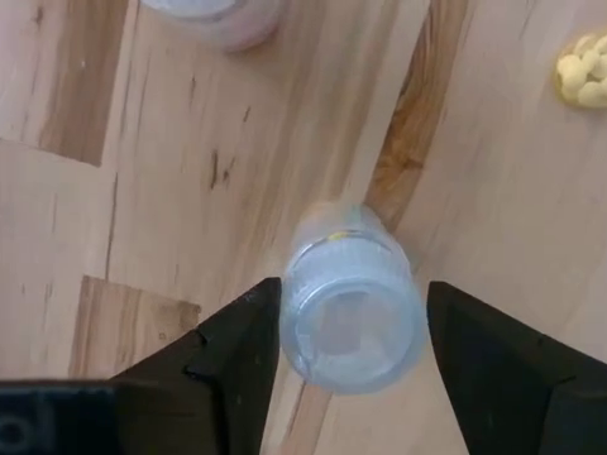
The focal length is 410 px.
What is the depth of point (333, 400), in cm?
16.2
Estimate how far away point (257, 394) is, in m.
0.084
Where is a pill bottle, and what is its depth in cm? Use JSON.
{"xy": [350, 315], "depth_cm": 8.9}
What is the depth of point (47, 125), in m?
0.132
